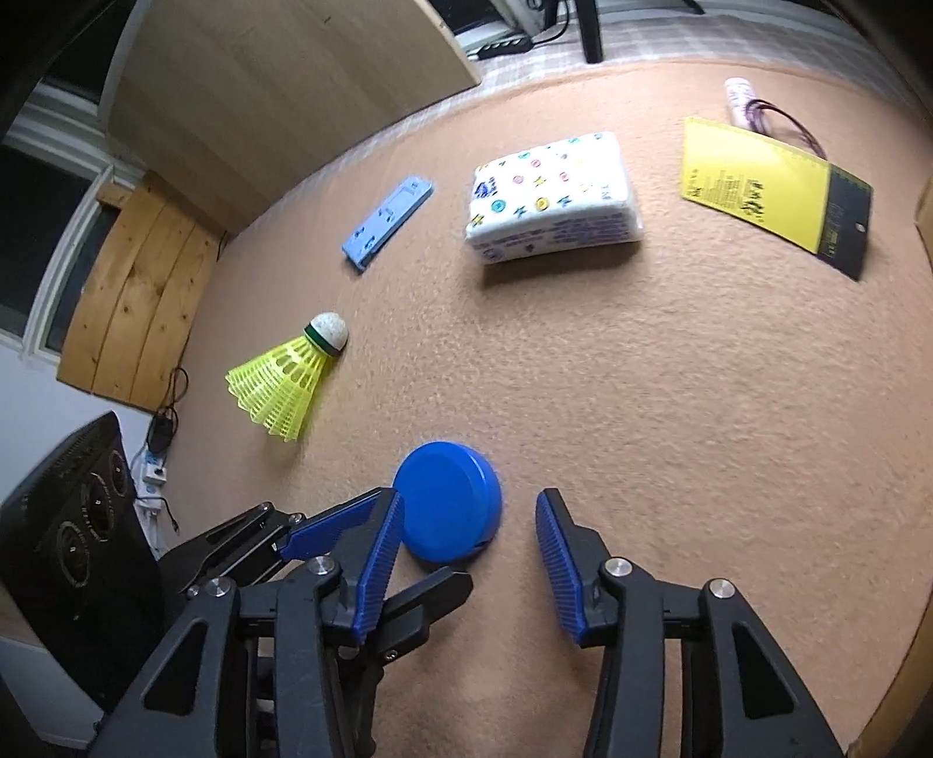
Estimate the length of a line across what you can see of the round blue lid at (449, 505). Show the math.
Physical size ≈ 4.8 cm
Edge pixels: (438, 440), (459, 558)
Size in the image = √((459 - 438)² + (558 - 440)²) = 120 px
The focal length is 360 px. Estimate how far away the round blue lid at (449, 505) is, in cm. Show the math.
Distance = focal length · physical size / size in the image = 360 · 4.8 / 120 = 14.4 cm
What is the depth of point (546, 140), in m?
0.17
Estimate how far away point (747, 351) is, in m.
0.10
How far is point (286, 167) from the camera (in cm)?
37.0
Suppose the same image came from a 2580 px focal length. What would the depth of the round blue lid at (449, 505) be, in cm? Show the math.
Distance = focal length · physical size / size in the image = 2580 · 4.8 / 120 = 103.2 cm
